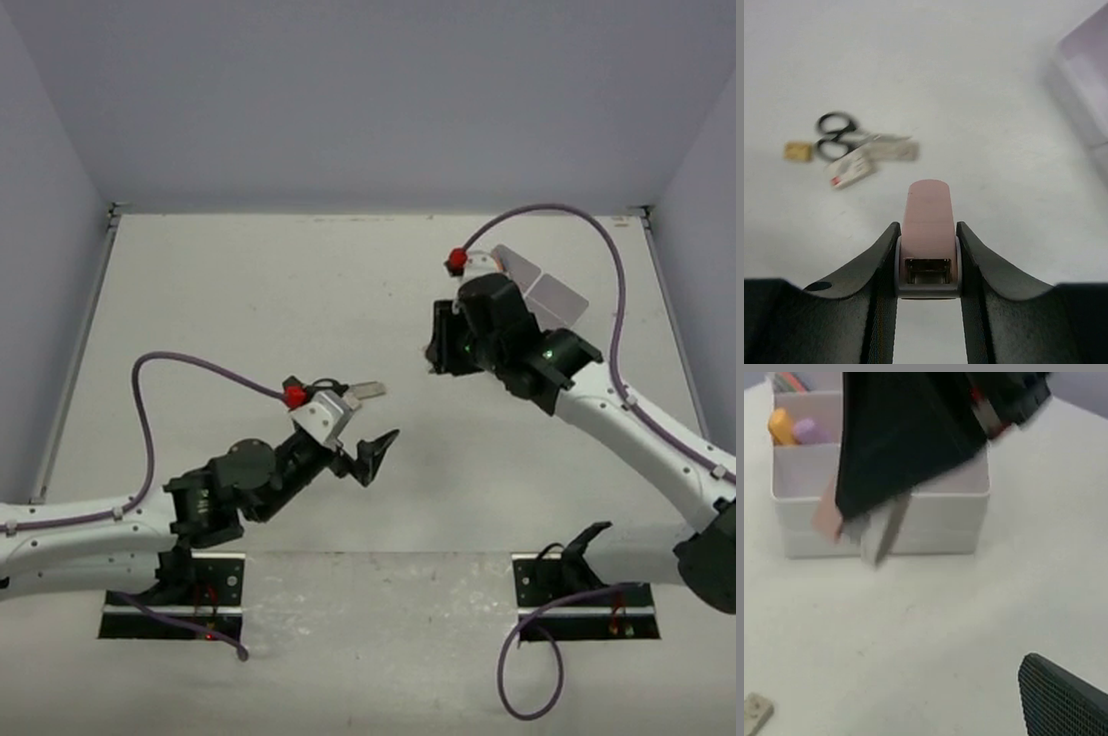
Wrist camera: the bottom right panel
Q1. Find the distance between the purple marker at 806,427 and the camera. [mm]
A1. 451 mm.

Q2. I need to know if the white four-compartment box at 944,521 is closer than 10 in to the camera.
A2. Nope

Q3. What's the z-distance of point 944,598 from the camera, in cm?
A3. The camera is 46.2 cm from point 944,598.

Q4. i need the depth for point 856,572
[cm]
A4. Point 856,572 sits about 47.9 cm away.

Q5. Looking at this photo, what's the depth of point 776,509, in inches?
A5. I'd say 17.6 in.

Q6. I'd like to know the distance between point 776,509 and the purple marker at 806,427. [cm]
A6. Straight line: 7.4 cm.

